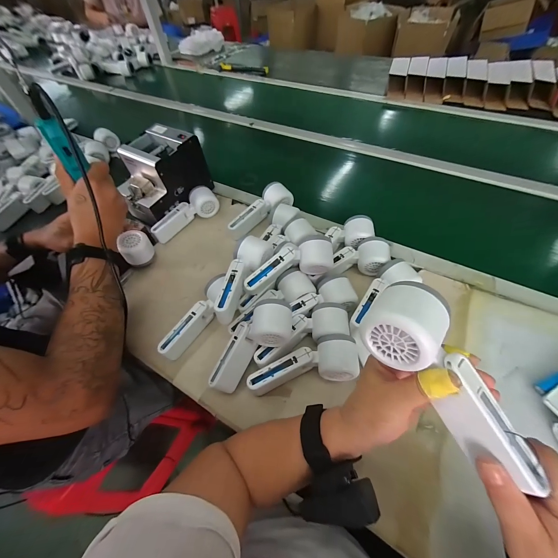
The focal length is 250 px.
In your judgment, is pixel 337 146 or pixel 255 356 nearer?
pixel 255 356

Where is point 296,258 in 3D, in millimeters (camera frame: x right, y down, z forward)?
(30, -34, 428)

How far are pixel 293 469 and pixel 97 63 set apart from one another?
1.58m

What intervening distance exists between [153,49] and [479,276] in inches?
62.85

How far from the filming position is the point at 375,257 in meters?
0.46

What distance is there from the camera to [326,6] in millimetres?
2010

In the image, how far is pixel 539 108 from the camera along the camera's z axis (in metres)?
0.74

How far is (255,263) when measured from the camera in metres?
0.44

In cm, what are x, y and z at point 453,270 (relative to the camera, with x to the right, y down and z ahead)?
(33.2, -1.6, 47.6)

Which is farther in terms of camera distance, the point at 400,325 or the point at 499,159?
the point at 499,159

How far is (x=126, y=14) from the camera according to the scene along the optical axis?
1442mm

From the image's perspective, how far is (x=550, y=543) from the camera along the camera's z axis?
0.17 meters

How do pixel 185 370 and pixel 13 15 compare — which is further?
pixel 13 15

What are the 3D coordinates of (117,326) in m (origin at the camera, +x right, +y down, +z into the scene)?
(-0.240, 0.071, 0.373)

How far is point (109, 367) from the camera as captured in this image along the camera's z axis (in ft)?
1.13

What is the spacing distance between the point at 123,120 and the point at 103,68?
192 mm

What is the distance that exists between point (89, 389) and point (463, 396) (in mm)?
395

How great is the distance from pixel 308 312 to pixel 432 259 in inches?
10.84

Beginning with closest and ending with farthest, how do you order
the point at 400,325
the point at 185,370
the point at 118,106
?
the point at 400,325 → the point at 185,370 → the point at 118,106

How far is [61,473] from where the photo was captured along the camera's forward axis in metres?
0.45

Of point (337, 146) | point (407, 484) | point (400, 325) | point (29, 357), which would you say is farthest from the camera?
point (337, 146)

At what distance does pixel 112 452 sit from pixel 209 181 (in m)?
0.63

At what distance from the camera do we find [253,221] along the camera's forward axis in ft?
1.84
